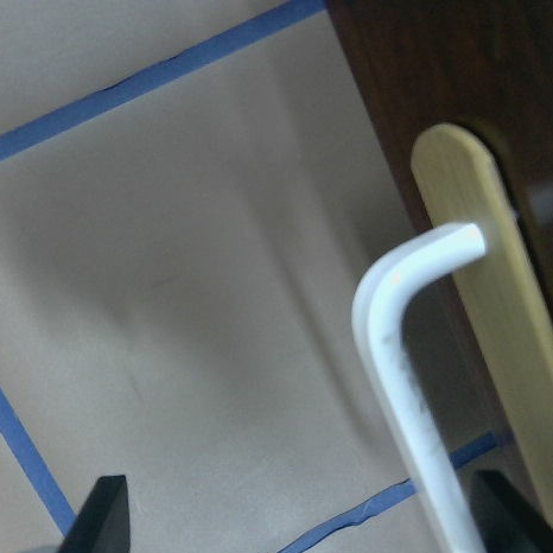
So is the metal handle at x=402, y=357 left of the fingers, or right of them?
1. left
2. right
2.
